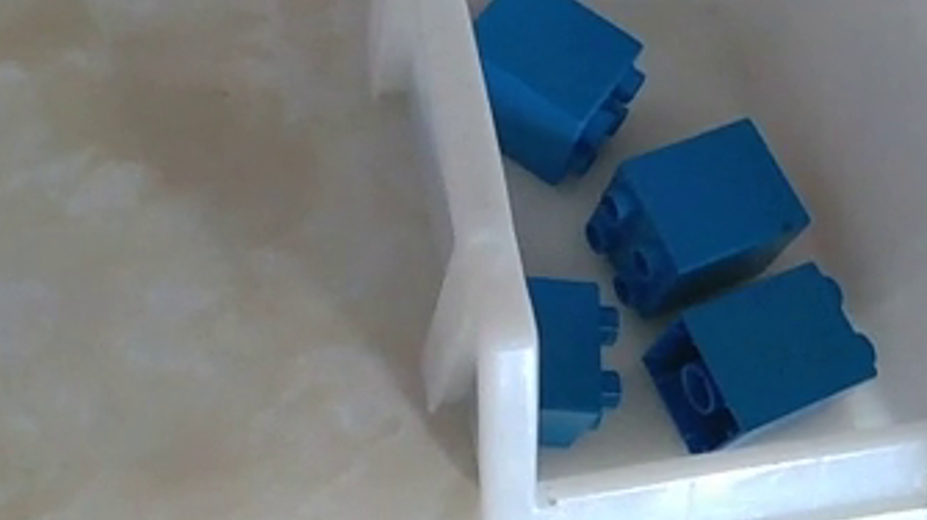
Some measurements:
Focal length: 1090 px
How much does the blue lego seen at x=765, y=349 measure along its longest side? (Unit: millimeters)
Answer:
approximately 47 millimeters
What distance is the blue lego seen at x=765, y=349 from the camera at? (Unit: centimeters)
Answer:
approximately 25 centimeters
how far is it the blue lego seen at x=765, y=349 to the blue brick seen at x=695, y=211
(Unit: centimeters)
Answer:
approximately 4 centimeters
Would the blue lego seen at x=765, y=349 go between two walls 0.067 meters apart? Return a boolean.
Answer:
true
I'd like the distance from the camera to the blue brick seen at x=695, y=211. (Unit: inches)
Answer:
approximately 10 inches
